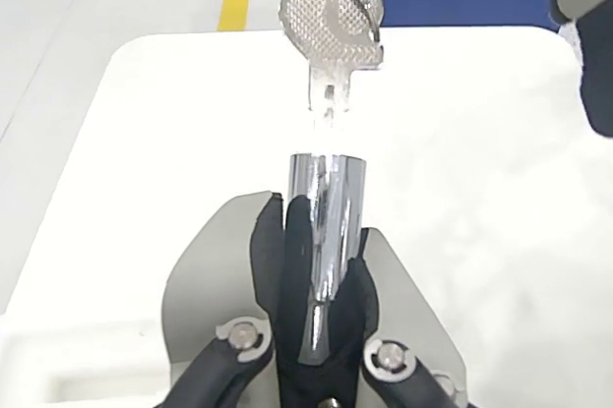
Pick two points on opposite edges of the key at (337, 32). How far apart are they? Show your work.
Real size ≈ 2.4 cm
Opposite edges: (283, 32), (379, 32)
Size in pixels = 379 - 283 = 96 px
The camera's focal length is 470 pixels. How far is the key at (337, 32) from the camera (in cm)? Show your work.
Distance from the camera = focal length × real size / size in pixels = 470 × 2.4 / 96 = 11.8 cm
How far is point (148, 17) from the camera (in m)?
1.726
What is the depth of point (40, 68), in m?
1.578
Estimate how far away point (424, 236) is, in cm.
44.5
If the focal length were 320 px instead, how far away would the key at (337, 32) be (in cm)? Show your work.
Distance from the camera = focal length × real size / size in pixels = 320 × 2.4 / 96 = 8.0 cm
